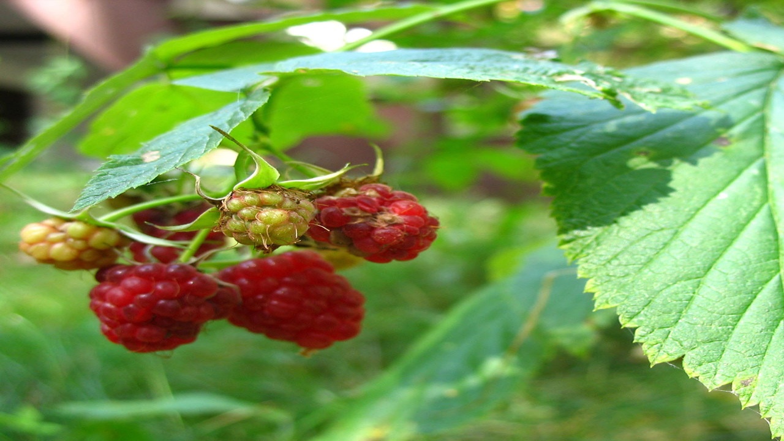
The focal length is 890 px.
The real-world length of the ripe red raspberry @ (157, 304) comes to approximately 0.7 inches.
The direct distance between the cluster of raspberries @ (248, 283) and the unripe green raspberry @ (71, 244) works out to 0.9 inches.
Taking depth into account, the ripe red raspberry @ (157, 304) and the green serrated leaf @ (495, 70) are 2.0 inches apart.
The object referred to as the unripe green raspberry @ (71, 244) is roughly 0.5 inches long.
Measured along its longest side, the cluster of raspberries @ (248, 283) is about 2.1 inches.
